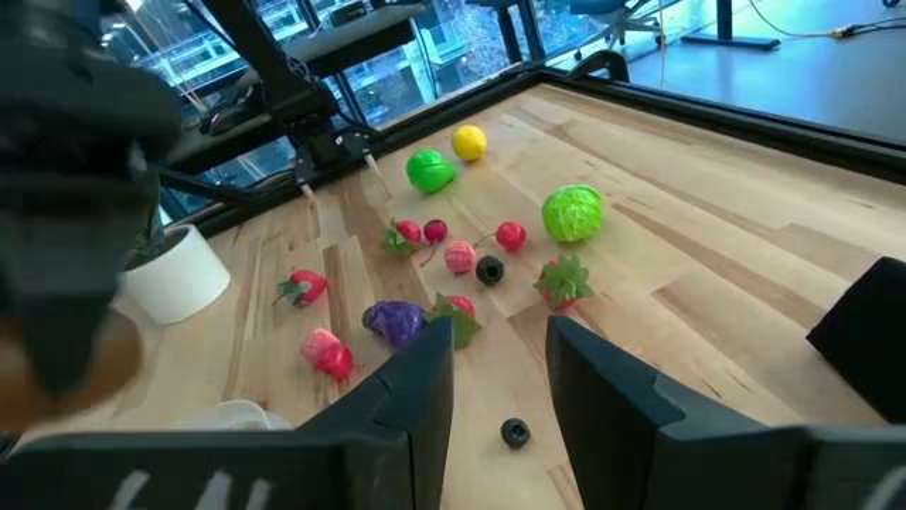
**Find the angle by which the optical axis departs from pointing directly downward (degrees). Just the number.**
58

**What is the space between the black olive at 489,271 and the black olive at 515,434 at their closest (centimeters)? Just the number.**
13.2

